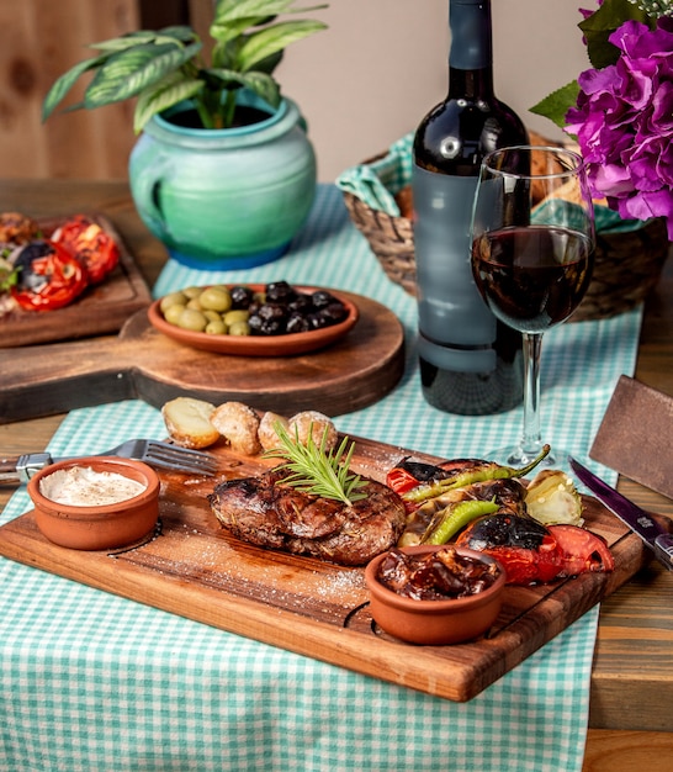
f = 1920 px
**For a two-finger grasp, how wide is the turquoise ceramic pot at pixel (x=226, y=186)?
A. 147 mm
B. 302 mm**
A

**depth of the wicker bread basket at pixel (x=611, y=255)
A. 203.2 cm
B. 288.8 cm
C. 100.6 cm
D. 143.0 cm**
D

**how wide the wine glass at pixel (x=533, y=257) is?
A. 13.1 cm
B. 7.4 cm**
B

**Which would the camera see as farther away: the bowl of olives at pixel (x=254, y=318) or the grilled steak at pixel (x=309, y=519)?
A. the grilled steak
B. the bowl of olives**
B

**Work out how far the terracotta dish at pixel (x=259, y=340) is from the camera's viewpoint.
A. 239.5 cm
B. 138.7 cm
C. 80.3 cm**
B

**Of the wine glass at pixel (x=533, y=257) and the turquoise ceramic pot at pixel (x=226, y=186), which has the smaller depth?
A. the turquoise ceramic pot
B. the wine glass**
B

